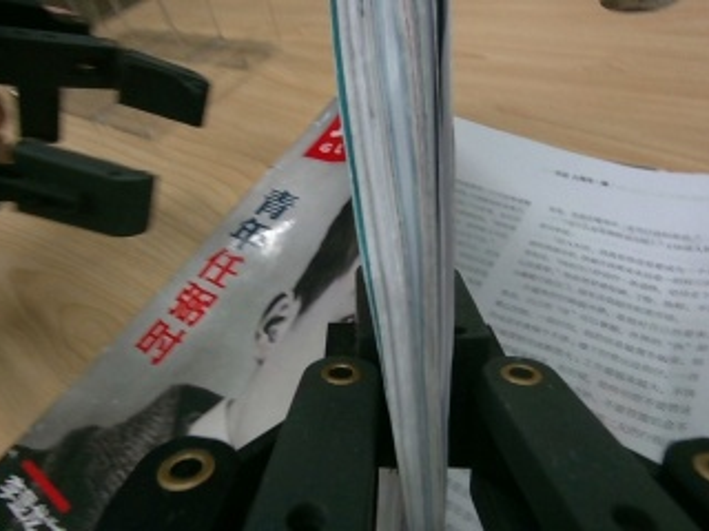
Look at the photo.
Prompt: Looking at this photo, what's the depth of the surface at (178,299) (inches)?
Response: 8.3 in.

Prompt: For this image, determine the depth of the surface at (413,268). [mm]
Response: 66 mm.

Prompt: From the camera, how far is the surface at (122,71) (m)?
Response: 0.215 m.

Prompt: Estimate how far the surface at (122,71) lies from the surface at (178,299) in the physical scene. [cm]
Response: 10.5 cm.

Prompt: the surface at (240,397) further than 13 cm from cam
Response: Yes.

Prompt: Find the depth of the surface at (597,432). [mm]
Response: 59 mm.

